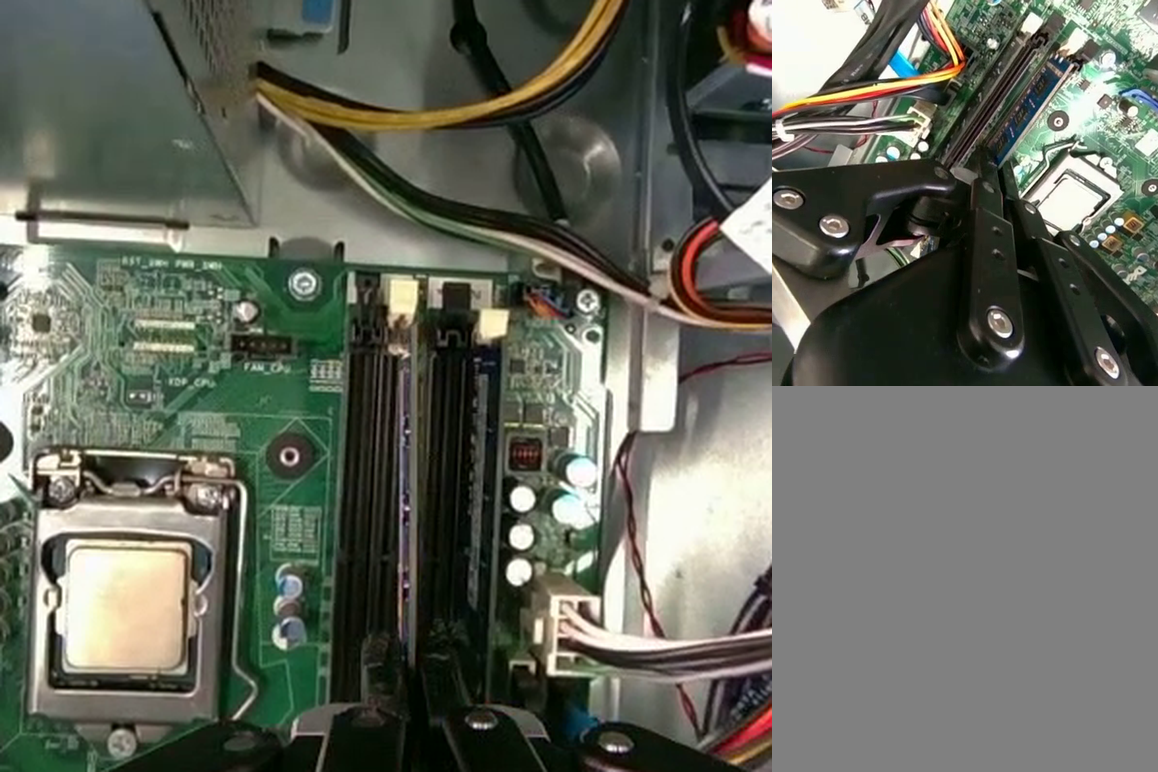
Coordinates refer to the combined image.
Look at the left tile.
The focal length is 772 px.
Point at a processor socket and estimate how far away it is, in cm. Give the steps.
Pixel: (126, 603)
Edge pixels: (123, 673), (126, 542)
Size in the image = sqrt((126 - 123)^2 + (673 - 542)^2) = 131 px
Real size ≈ 3.2 cm
Distance from the camera = focal length * real size / size in the image = 772 * 3.2 / 131 = 18.9 cm
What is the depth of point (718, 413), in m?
0.216
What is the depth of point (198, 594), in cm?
18.7
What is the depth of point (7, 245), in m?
0.190
